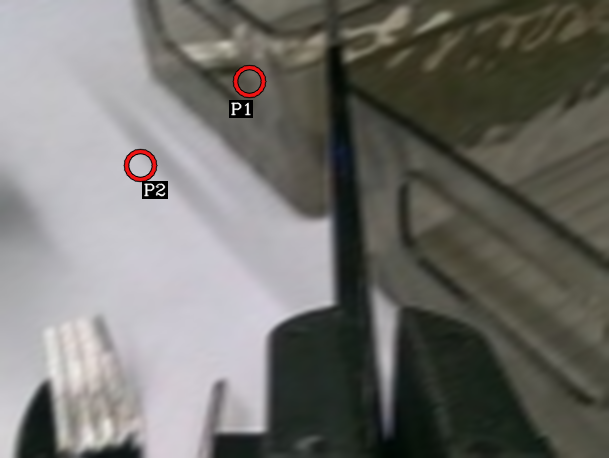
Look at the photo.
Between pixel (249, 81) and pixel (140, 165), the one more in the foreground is pixel (249, 81).
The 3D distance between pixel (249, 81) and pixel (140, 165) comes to 0.08m.
